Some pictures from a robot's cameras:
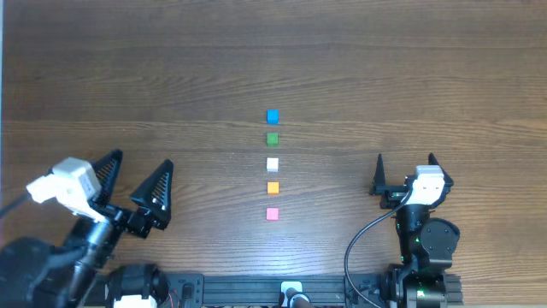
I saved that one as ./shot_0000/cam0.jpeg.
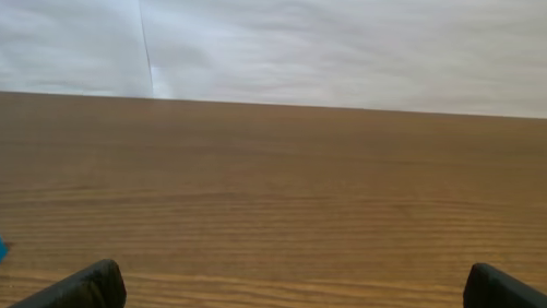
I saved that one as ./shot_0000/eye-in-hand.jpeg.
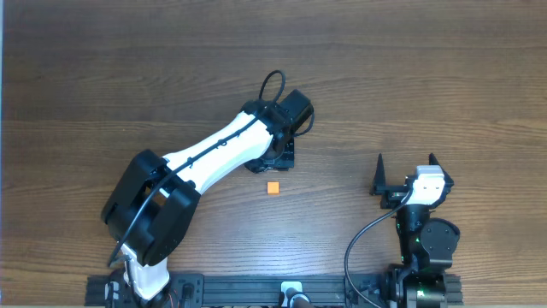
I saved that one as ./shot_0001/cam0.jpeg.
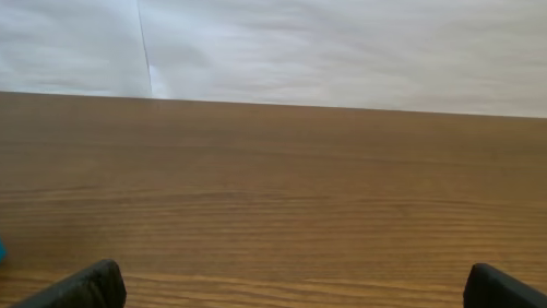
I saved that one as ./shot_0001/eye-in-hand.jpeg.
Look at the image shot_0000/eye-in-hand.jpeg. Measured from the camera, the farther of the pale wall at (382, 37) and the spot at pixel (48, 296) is the pale wall at (382, 37).
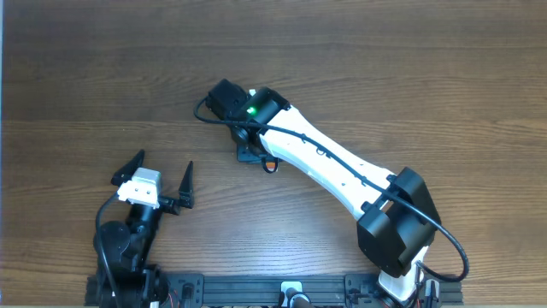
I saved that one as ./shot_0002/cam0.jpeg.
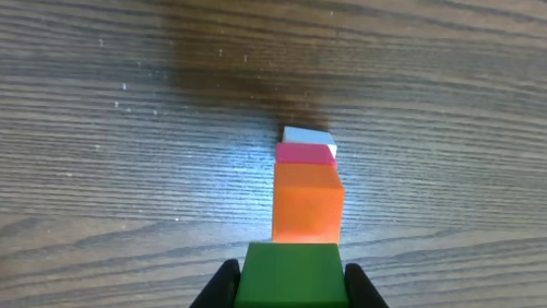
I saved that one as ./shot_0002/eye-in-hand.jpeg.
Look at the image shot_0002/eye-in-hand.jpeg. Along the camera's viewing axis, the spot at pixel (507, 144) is 20cm out.
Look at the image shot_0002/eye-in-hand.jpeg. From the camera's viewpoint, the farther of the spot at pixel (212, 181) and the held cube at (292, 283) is the spot at pixel (212, 181).
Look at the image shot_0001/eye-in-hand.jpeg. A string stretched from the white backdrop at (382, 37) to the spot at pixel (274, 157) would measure 27cm.
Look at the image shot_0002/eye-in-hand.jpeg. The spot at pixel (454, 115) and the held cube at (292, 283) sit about 16cm from each other.
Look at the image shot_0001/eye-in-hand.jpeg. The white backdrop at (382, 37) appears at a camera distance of 58cm.
